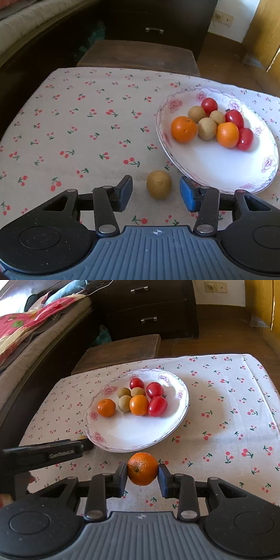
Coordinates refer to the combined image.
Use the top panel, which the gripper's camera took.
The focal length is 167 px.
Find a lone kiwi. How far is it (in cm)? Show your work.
Pixel: (159, 187)
Edges: (146, 185), (172, 185)
Apparent size = 172 - 146 = 26 px
Real size ≈ 2.6 cm
Distance = focal length × real size / apparent size = 167 × 2.6 / 26 = 16.7 cm
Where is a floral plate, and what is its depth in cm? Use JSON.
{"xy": [258, 182], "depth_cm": 17.6}
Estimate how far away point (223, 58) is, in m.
1.038
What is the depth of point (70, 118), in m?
0.219
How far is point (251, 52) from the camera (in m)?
0.980
